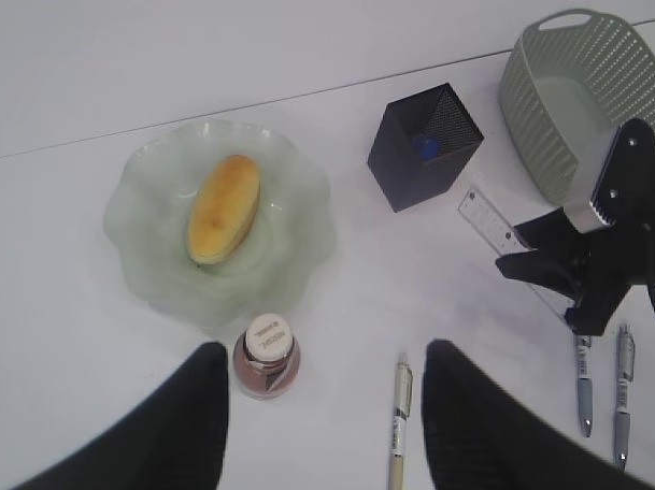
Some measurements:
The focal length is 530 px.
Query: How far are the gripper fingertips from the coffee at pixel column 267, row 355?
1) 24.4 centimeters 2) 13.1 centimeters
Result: 1)
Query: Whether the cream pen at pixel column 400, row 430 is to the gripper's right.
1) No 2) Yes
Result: 2)
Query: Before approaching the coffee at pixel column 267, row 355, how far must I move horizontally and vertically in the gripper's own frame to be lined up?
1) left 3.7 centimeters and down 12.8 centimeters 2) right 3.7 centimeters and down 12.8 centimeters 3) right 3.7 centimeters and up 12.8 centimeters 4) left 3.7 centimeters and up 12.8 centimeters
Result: 1)
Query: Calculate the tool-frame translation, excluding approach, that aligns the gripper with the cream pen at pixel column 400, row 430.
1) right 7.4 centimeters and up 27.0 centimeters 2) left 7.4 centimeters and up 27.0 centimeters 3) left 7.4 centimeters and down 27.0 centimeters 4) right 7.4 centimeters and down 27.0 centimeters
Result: 4)
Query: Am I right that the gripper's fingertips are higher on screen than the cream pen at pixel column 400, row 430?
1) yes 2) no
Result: 1)
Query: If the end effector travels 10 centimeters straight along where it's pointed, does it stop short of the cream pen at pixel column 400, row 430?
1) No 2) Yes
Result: 2)
